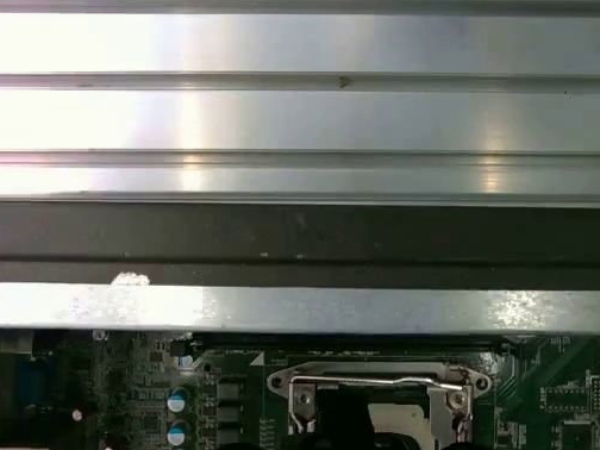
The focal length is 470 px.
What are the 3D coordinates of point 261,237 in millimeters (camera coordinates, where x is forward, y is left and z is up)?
(67, 5, -2)

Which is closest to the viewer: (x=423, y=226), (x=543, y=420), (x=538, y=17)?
(x=423, y=226)

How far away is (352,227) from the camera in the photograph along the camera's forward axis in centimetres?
6.7

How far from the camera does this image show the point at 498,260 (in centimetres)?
6.7

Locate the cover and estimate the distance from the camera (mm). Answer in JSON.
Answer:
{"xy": [375, 383], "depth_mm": 211}

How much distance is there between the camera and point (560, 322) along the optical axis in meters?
0.067

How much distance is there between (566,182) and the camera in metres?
0.240

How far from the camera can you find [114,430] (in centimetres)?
21.8

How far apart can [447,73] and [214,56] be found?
0.395 feet

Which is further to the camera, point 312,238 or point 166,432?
point 166,432

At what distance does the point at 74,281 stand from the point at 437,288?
0.053m

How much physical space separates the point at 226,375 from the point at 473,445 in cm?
13.2

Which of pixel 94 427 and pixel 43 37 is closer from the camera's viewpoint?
pixel 94 427

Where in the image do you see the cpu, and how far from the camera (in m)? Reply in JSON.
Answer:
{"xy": [402, 418], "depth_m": 0.207}

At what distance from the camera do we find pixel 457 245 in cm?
6.7

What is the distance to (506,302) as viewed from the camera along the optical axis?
2.66 inches

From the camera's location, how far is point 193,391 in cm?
21.7

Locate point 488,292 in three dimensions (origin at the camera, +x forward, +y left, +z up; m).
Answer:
(0.067, -0.027, -0.010)

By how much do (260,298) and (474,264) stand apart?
0.102 feet
